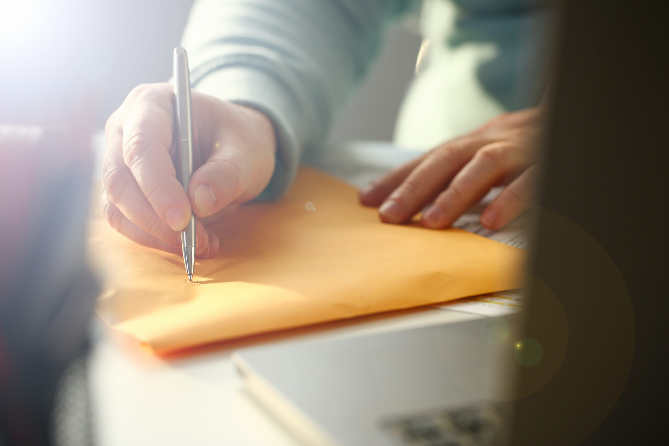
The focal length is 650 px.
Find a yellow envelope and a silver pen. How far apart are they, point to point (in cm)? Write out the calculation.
Yellow envelope: at (292, 271), depth ~ 36.4 cm
Silver pen: at (185, 148), depth ~ 36.4 cm
Gap in the image plane ~ 9.2 cm
Depth gap = 36.4 - 36.4 = 0.0 cm
Total distance = sqrt(gap in the image plane**2 + depth gap**2) = sqrt(9.2**2 + 0.0**2) = 9.2 cm
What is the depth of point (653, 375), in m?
0.19
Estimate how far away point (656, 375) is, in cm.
19.0
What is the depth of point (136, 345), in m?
0.30
